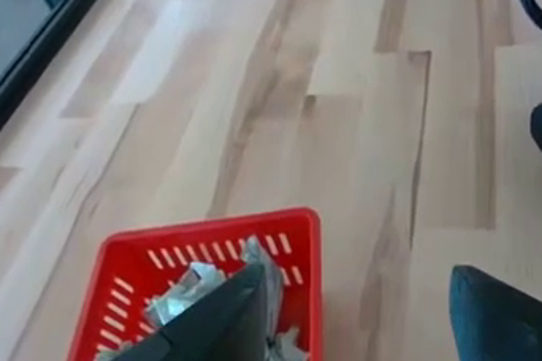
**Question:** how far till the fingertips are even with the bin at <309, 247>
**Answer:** 0.112 meters.

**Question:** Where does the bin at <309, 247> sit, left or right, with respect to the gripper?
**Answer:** Left.

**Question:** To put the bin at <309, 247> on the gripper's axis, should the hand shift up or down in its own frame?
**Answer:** Down.

